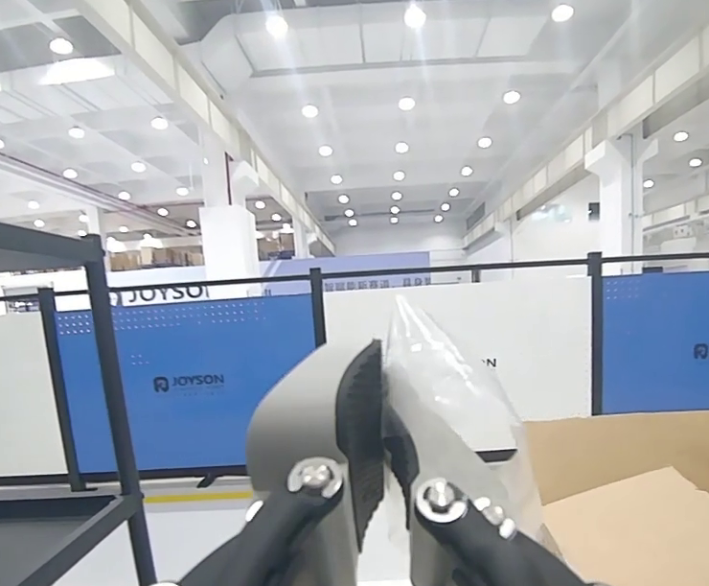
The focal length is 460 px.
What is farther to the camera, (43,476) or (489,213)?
(489,213)

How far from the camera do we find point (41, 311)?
2.50m

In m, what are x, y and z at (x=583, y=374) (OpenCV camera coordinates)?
(1.230, 0.426, 2.360)

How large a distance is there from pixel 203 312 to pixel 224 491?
0.98 meters

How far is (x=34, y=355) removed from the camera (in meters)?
2.52

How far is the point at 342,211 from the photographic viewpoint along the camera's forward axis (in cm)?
781.8

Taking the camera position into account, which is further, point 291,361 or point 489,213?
point 489,213

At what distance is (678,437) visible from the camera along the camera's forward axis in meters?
0.42

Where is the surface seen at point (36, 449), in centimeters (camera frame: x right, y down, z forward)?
(-179.9, 86.4, 249.7)

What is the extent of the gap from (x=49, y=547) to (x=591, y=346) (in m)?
2.48

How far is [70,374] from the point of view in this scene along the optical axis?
2511 mm

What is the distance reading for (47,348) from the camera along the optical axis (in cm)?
250.5

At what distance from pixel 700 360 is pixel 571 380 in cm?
71.0

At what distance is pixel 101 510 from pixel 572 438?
1.987 ft

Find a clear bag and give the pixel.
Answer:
(441, 379)

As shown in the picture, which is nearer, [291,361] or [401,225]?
[291,361]

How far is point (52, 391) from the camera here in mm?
2500

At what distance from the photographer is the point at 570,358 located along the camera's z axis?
236.7 centimetres
